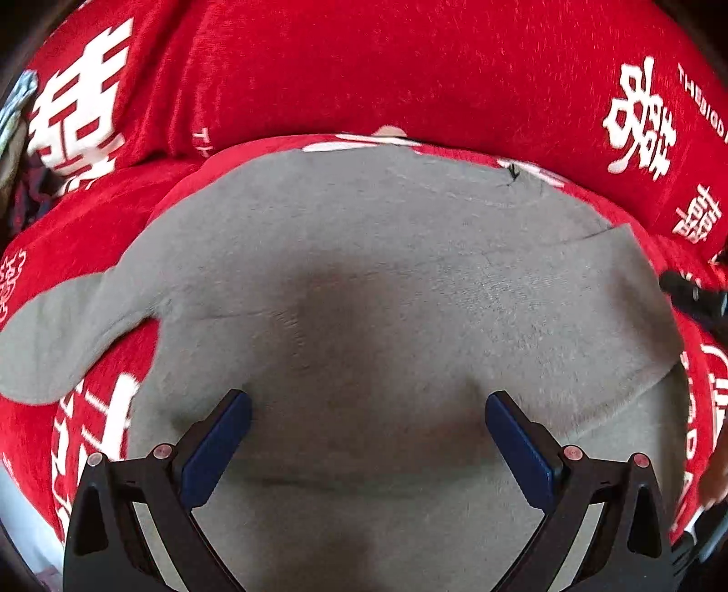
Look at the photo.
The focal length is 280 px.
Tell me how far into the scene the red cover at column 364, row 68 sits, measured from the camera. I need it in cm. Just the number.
19.9
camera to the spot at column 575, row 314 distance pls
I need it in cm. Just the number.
15.3
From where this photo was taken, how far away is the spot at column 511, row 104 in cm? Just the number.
20.9
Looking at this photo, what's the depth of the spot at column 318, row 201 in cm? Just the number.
19.0
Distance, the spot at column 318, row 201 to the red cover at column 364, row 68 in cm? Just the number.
16.2
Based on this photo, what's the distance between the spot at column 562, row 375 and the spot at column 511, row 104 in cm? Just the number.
27.2
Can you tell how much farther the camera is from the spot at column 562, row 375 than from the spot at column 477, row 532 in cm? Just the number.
3.9
